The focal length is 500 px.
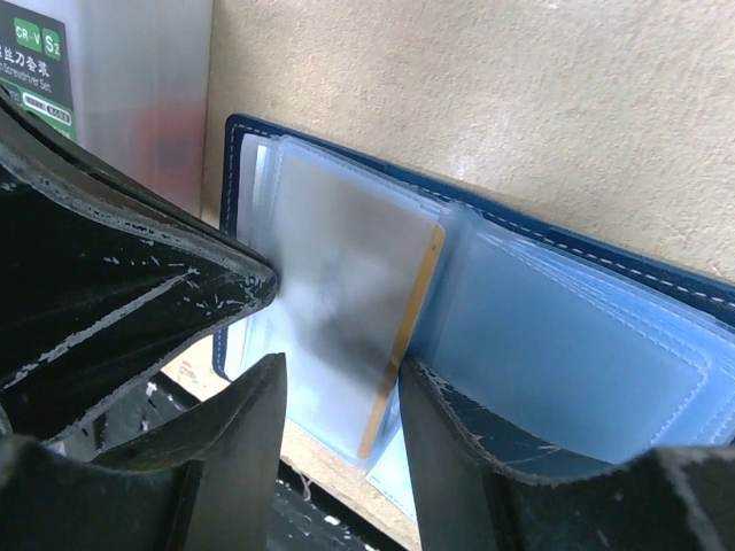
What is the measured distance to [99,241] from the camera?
104 mm

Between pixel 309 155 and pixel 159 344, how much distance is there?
0.066 meters

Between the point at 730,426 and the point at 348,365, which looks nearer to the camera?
the point at 730,426

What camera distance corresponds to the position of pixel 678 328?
10.5cm

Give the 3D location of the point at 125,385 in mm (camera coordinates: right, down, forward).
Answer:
(-61, 28, 123)

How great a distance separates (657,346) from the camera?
107mm

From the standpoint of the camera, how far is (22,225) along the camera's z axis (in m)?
0.089

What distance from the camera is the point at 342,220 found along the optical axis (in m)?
0.138

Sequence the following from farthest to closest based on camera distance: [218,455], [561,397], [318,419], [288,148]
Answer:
[318,419] → [288,148] → [561,397] → [218,455]

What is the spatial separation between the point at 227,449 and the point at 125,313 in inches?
2.28

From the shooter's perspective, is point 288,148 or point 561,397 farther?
point 288,148

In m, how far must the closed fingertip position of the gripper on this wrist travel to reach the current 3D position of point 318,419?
0.031

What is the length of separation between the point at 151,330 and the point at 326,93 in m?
0.078

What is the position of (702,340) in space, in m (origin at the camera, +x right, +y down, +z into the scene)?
(0.068, 0.013, 0.103)

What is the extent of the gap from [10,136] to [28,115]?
0.032 meters

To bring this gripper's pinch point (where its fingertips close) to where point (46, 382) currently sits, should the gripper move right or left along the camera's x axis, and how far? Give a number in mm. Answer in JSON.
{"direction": "left", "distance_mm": 66}

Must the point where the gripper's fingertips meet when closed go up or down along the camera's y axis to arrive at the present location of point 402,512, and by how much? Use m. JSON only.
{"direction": "down", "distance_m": 0.058}

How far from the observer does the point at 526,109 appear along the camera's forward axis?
0.111 m

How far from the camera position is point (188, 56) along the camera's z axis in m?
0.144

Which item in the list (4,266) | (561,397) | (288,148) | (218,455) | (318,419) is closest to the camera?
(218,455)

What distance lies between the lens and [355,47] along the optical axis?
0.415ft

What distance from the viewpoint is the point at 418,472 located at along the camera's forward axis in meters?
0.105

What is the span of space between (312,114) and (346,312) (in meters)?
0.057

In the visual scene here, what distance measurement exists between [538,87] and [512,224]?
31 millimetres

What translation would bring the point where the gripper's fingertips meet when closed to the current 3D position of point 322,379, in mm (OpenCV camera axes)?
(-7, 5, 13)

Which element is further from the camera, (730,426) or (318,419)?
(318,419)

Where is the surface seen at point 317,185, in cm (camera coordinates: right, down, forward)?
(-1.4, -2.5, 14.0)
